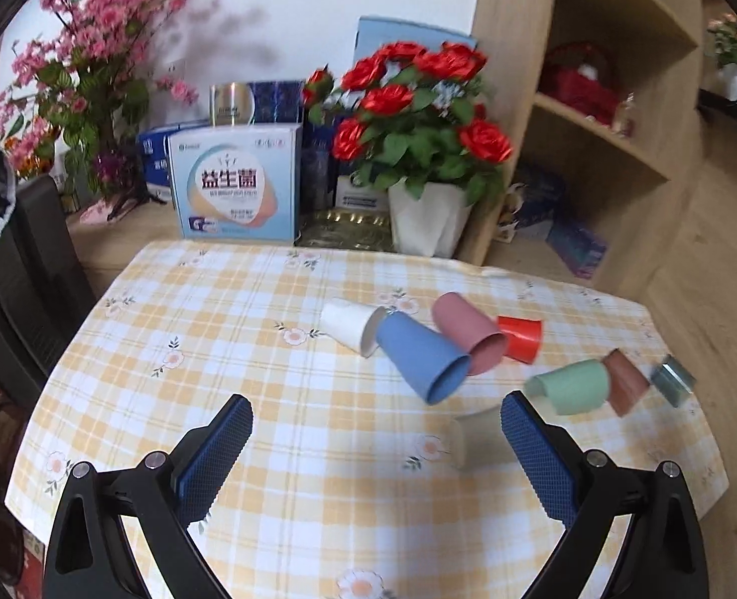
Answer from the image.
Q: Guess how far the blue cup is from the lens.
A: The blue cup lies at roughly 0.321 m from the camera.
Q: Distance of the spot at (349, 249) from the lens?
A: Relative to the camera, the spot at (349, 249) sits at a depth of 0.631 m.
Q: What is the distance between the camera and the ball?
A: I can't spot any ball.
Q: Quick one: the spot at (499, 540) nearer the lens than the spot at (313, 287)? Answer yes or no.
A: Yes
